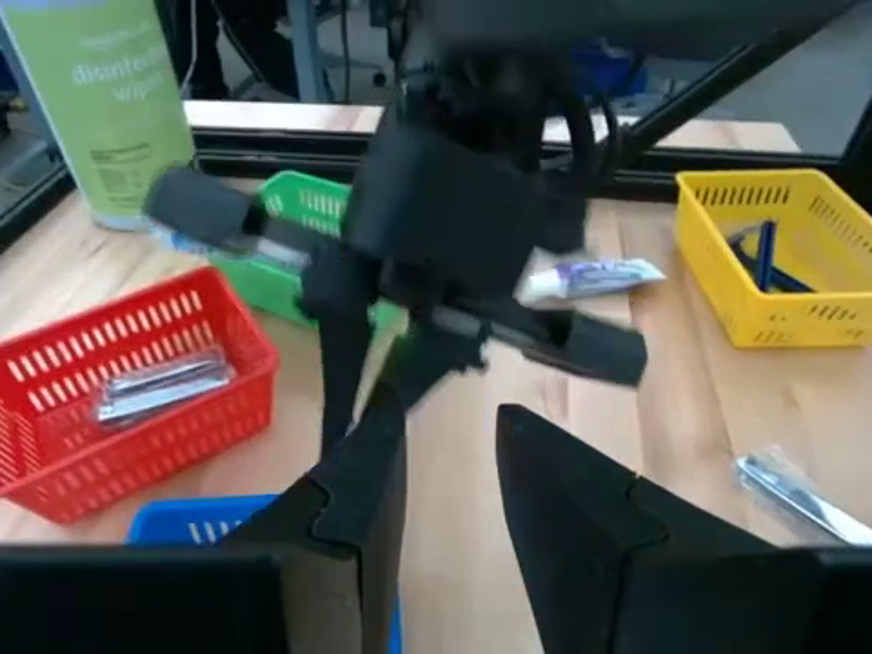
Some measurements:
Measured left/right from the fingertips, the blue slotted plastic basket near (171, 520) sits 11.1 cm left.
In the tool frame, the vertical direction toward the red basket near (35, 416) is down.
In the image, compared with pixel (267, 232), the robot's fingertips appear lower.
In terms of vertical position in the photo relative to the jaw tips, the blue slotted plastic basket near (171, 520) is further down.
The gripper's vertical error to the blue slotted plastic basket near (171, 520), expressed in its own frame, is 11.0 cm down.
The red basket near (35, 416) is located 34.6 cm from the end effector's fingertips.
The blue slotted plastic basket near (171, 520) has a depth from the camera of 25.7 cm.
